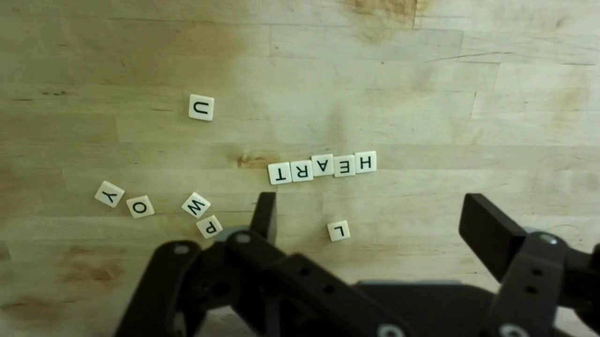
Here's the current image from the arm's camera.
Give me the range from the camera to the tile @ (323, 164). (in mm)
approx. 298 mm
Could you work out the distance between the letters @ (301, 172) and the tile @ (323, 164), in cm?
approx. 2.0 cm
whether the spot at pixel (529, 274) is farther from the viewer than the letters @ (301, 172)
no
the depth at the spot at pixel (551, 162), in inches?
approx. 12.4 in
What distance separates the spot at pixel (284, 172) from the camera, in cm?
approx. 29.8 cm
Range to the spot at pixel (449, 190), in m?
approx. 0.319 m
